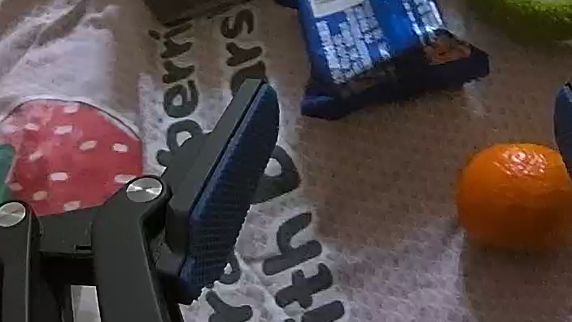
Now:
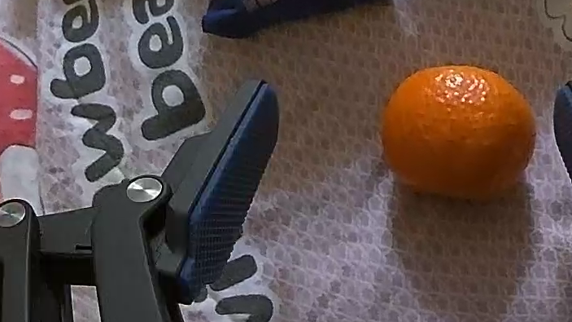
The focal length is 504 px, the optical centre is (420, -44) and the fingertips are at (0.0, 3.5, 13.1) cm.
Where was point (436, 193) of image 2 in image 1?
[499, 247]
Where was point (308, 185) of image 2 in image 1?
[391, 242]
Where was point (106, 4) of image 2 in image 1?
[204, 85]
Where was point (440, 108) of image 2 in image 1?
[506, 179]
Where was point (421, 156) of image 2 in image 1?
[487, 216]
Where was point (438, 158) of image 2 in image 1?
[501, 217]
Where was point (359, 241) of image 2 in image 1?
[434, 287]
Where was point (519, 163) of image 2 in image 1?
[569, 221]
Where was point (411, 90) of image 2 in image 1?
[482, 164]
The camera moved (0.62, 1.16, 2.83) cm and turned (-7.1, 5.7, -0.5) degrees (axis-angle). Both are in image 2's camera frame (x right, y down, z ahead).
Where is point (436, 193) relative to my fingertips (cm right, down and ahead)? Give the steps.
In image 1: (499, 247)
Lens distortion: too large to triangulate
Estimated depth: about 12.0 cm
Right of the camera: about 0.4 cm
Down from the camera: about 6.1 cm
From the fingertips = (right, down, depth) - fingertips = (0.4, 6.1, 12.0) - (0.0, 3.5, 13.1) = (0.4, 2.6, -1.1) cm
If I closed now, would that point be between the fingertips? no
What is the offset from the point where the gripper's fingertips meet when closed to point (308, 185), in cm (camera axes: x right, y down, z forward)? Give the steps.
In image 1: (391, 242)
Lens distortion: too large to triangulate
Estimated depth: about 13.1 cm
Right of the camera: about -3.2 cm
Down from the camera: about 6.5 cm
From the fingertips = (right, down, depth) - fingertips = (-3.2, 6.5, 13.1) - (0.0, 3.5, 13.1) = (-3.2, 3.0, 0.0) cm
If I closed now, would that point be between the fingertips? no
